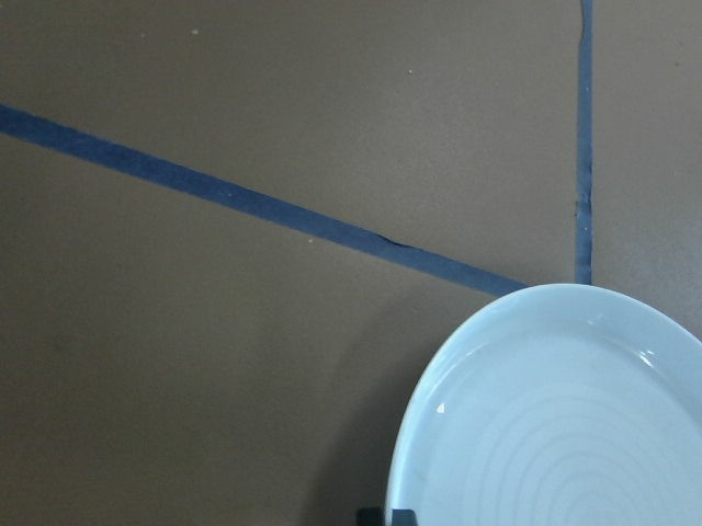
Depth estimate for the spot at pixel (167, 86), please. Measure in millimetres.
around 196 millimetres
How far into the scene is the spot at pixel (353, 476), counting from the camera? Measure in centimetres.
around 18 centimetres
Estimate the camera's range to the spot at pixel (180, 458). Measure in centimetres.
around 16 centimetres
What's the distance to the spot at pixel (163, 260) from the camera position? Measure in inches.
around 7 inches
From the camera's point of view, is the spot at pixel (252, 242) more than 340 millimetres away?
no
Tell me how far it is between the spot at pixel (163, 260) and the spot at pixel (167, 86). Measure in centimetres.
around 7 centimetres
